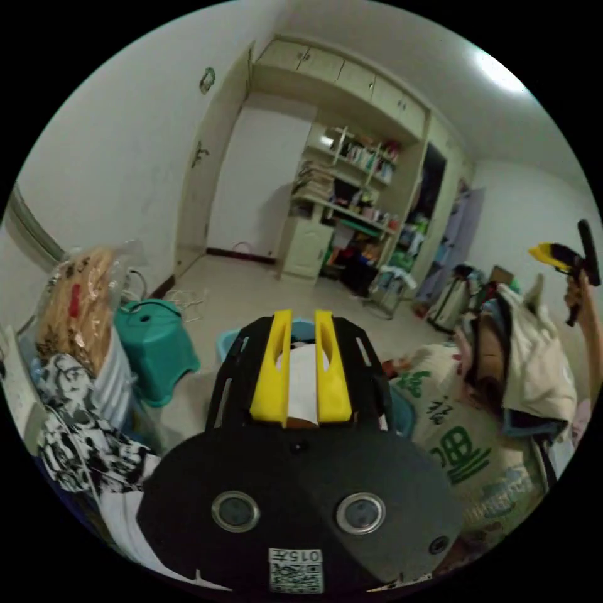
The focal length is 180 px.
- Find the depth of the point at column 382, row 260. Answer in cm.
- 214.5 cm, roughly.
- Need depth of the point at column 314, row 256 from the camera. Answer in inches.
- Close to 84.9 in.
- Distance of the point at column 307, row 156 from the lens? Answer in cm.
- 175.5 cm, roughly.
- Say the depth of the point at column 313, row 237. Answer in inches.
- I'd say 79.6 in.
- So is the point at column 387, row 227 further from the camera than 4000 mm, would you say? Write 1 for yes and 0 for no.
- 0
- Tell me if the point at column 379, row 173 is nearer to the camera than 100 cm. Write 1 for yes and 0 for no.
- 0
